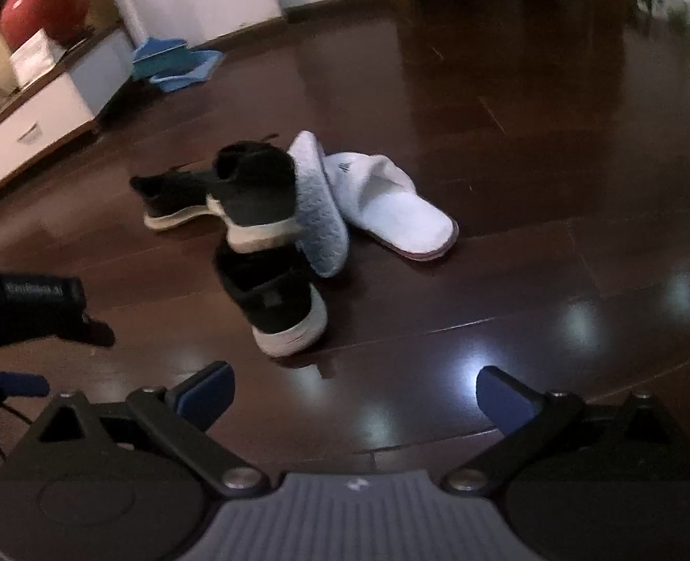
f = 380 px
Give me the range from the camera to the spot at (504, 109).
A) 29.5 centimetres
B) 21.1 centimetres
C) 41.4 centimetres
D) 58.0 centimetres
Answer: D)
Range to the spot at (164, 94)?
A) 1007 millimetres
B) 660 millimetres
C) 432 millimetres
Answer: A)
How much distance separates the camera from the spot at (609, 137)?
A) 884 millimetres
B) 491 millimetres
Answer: B)
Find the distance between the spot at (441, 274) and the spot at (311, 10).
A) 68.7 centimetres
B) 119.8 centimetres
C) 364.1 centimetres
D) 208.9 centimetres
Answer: B)
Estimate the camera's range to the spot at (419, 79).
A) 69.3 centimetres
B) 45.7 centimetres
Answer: A)
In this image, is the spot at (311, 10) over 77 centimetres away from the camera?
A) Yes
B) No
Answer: A)
